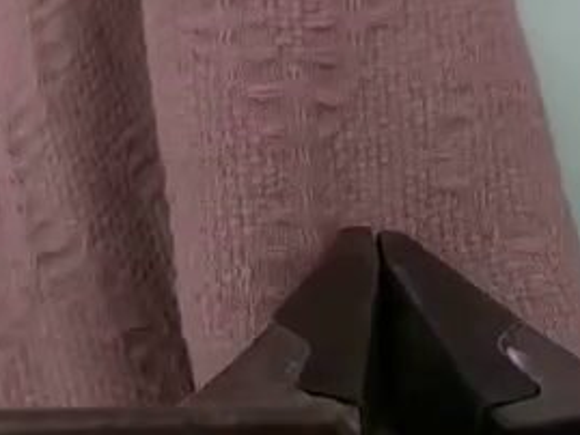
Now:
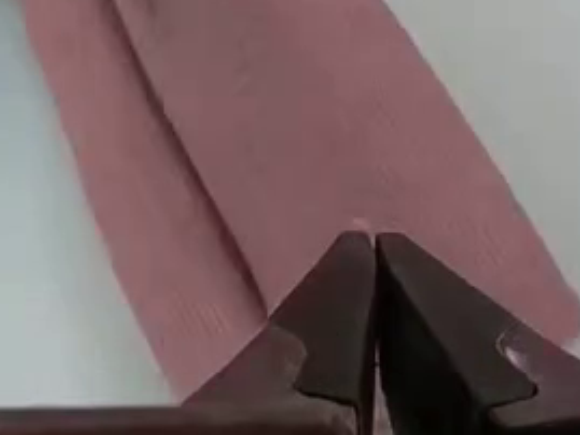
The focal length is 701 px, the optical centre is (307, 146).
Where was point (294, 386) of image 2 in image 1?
on the gripper
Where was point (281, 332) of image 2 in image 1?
on the gripper
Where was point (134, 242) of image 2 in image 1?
hidden
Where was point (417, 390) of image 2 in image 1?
on the gripper
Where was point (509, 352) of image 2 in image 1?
on the gripper
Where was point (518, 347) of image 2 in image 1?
on the gripper
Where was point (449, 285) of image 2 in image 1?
on the gripper
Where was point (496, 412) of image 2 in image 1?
on the gripper
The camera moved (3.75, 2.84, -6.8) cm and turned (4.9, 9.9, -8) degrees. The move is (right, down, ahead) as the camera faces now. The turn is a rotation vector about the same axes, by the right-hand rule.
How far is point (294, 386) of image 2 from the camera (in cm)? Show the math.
Same point in image 1: it moves with the camera, so can't triangulate
Depth by eye ≈ 6.2 cm
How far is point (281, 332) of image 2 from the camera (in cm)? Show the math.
Same point in image 1: it moves with the camera, so can't triangulate
Depth by eye ≈ 7.2 cm
